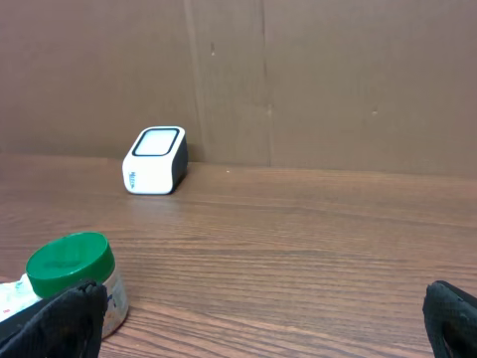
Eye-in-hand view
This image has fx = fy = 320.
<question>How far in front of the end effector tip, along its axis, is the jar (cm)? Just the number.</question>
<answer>15.1</answer>
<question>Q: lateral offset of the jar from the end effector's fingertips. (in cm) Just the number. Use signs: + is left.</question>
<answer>17.3</answer>
